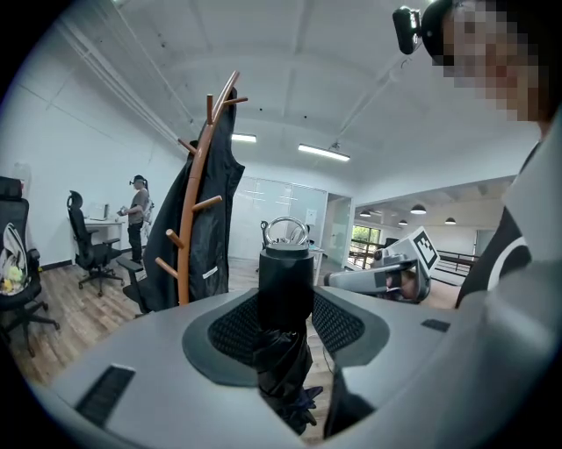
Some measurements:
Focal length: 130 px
Estimate how far from the lens the spot at pixel column 246, row 152 is. In metres, please. Use a full sentence.
The distance between the lens and the spot at pixel column 246, row 152 is 3.76 m.
From this vantage point, how far off is the folded black umbrella located at column 285, row 280, in metres? Use a full sentence.
The distance from the camera to the folded black umbrella located at column 285, row 280 is 0.09 m.
What is the depth value of the spot at pixel column 363, row 184, in metres? Use a full sentence.
Looking through the camera, the spot at pixel column 363, row 184 is about 3.87 m away.
Work out how far the spot at pixel column 318, row 239 is from the camera's viewpoint. In metres, please. Use a full sentence.
The depth of the spot at pixel column 318, row 239 is 4.04 m.
Please give distance of the spot at pixel column 318, row 239 from the folded black umbrella located at column 285, row 280. In metres, please. Use a full sentence.
The spot at pixel column 318, row 239 and the folded black umbrella located at column 285, row 280 sit about 4.13 m from each other.
